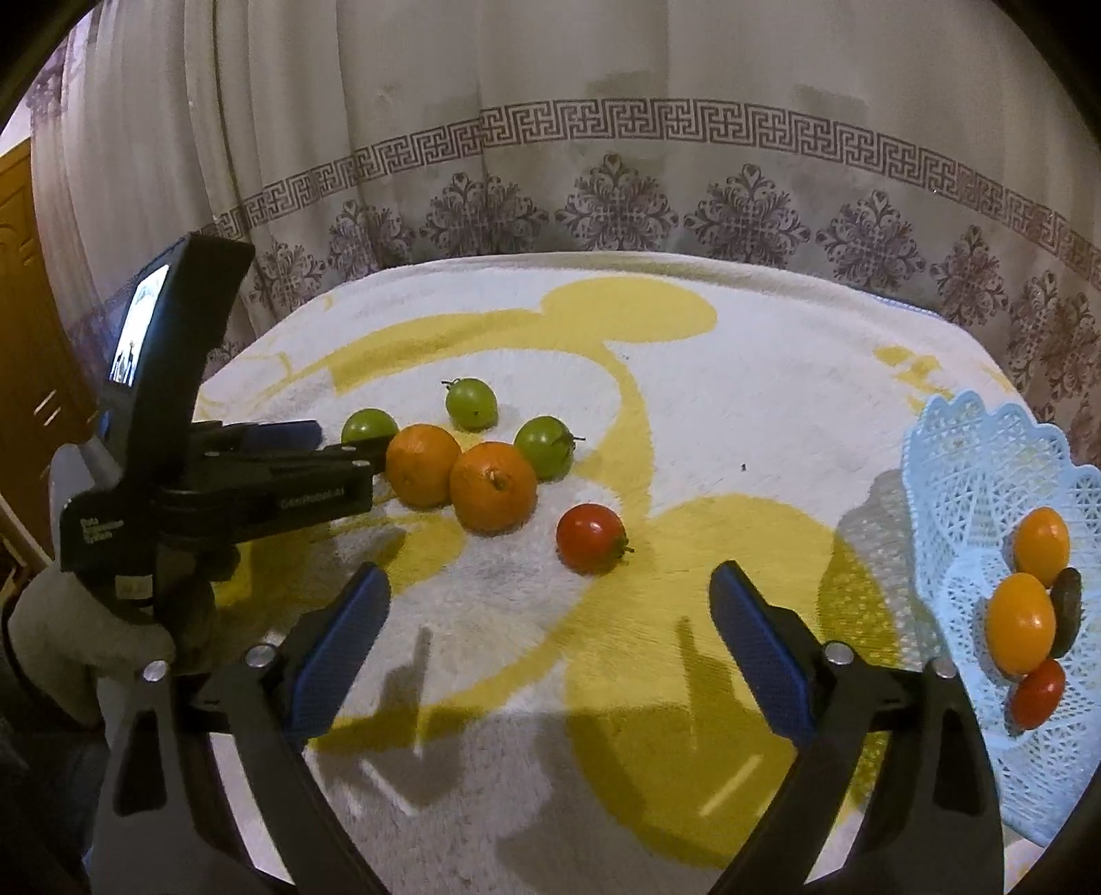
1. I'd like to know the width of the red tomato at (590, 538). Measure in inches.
about 1 in
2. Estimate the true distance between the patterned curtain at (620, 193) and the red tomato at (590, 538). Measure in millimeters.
about 426 mm
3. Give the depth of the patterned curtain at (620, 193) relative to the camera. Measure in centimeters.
about 42 cm
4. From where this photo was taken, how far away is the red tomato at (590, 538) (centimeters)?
about 16 cm
